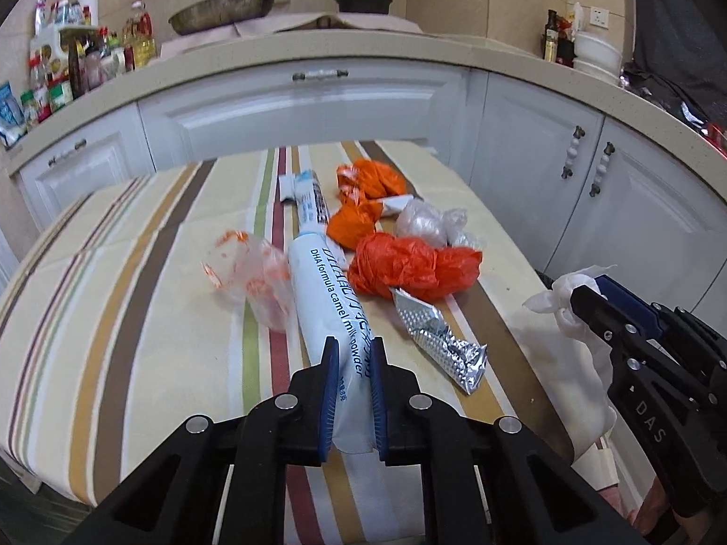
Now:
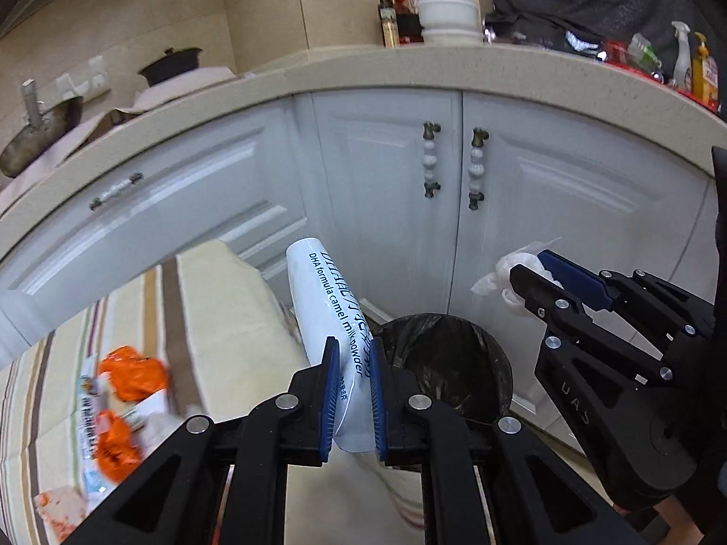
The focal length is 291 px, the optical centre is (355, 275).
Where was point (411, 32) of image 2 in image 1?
[565, 55]
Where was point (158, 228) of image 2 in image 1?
[338, 121]
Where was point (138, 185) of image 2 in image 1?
[338, 80]
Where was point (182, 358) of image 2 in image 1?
[406, 192]
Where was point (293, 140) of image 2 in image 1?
[460, 102]
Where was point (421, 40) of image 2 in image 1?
[571, 65]
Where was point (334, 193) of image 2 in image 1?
[480, 155]
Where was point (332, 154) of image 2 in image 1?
[490, 124]
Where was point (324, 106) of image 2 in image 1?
[496, 86]
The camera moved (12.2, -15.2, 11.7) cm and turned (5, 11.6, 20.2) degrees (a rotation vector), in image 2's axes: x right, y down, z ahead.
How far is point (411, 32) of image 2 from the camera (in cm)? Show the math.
In image 1: (565, 55)
Lens distortion: too large to triangulate
Depth ≈ 60.3 cm
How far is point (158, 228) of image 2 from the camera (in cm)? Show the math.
In image 1: (338, 121)
Lens distortion: too large to triangulate
Depth ≈ 47.5 cm
